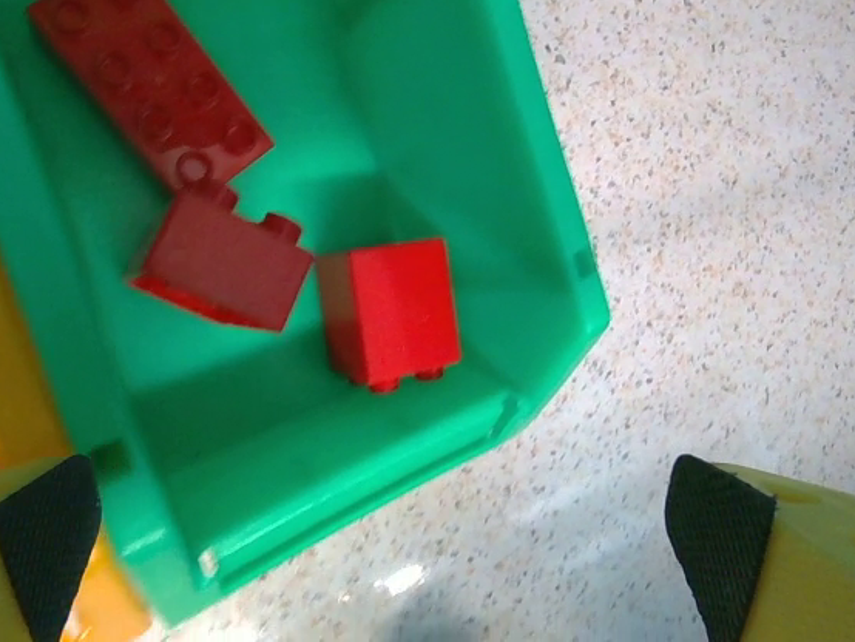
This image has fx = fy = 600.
- Would pulling the small red studded plastic brick at pixel (x=108, y=23) to the left bring it closer to the centre of the photo?
- no
- Drag the small red studded plastic brick at pixel (x=108, y=23) horizontally toward the nearest side edge of the frame. Which of its sides is at the front, left or right?
- left
